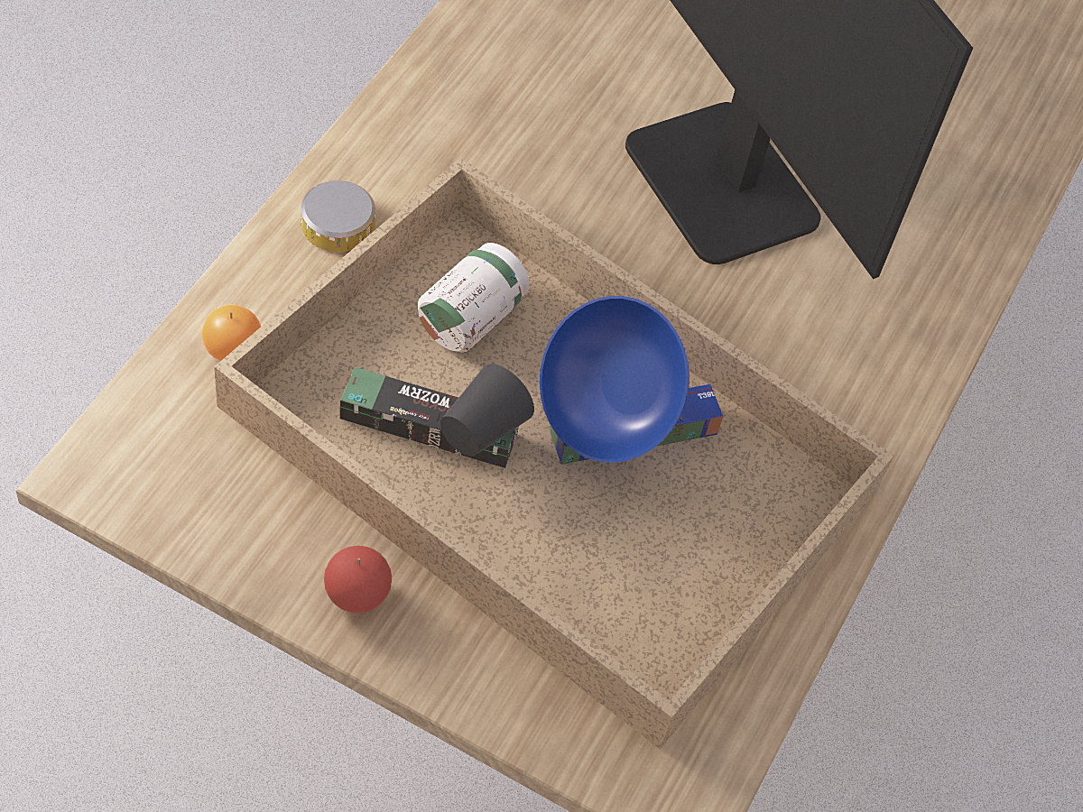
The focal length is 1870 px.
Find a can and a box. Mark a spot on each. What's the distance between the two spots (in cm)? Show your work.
Can: pixel (337, 216), depth: about 213.0 cm
Box: pixel (409, 413), depth: about 198.4 cm
Gap in the image plane: about 24.3 cm
Depth gap = 213.0 - 198.4 = 14.6 cm
Straight-line distance = sqrt(gap in the image plane^2 + depth gap^2) = sqrt(24.3^2 + 14.6^2) = 28.3 cm
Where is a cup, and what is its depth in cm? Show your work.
Pixel: (486, 410)
Edge pixels: (453, 446), (519, 380)
Span in the image = sqrt((519 - 453)^2 + (446 - 380)^2) = 93 px
Real span: about 9.7 cm
Distance from the camera = focal length * real span / span in the image = 1870 * 9.7 / 93 = 195.0 cm
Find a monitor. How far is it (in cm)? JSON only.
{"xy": [822, 113], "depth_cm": 199.1}
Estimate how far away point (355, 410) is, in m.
1.994
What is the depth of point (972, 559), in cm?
283.6
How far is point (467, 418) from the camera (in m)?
1.909
